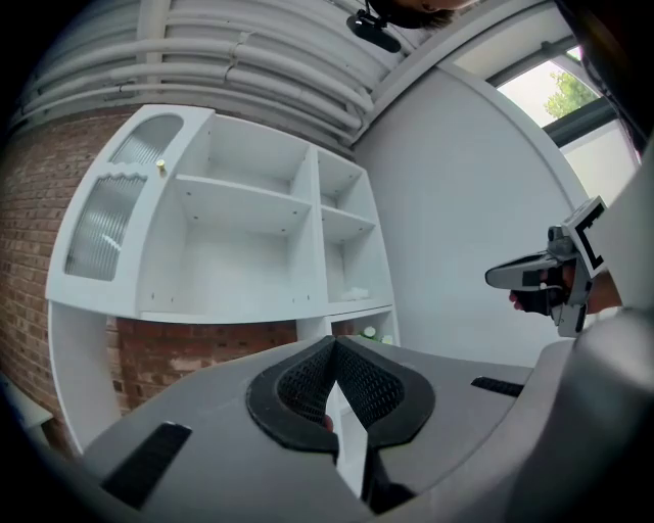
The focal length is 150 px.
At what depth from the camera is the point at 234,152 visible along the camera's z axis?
1.636 ft

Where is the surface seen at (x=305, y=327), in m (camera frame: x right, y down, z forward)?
(-0.086, 0.218, 0.475)

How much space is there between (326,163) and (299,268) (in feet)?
1.58

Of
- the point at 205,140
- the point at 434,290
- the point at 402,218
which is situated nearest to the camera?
the point at 205,140

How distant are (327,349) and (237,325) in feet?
1.83

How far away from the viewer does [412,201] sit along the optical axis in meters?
0.83

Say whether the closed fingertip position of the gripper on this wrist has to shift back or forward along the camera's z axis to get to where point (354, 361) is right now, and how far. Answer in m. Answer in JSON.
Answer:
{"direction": "back", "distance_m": 0.027}

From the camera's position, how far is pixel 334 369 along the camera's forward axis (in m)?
0.10

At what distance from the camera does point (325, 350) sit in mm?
94

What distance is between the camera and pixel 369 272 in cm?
62.5

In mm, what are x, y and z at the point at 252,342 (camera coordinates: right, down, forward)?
(-296, 311, 506)

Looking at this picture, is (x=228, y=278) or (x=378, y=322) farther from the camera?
(x=378, y=322)

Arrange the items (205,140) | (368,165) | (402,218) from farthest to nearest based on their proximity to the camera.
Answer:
(368,165), (402,218), (205,140)

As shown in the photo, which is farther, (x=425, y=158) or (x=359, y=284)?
(x=425, y=158)

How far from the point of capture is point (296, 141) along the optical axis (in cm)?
51.5

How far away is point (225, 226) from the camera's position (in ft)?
1.61

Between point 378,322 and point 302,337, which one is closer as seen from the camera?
point 302,337

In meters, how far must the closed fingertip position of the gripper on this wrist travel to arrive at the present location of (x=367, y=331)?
0.44

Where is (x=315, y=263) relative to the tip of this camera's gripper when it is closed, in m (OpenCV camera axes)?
(-0.052, -0.046, 0.302)

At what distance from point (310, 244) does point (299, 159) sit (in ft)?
1.41

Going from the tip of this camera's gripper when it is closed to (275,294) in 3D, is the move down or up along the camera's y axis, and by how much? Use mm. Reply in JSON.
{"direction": "down", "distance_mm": 75}

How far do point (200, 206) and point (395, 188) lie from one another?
3.416ft

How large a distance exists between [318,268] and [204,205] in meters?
0.39

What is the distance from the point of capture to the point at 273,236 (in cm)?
60.7

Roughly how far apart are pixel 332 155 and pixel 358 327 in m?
0.76

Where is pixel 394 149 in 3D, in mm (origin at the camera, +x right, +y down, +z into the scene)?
(456, -800, 930)

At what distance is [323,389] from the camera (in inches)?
3.45
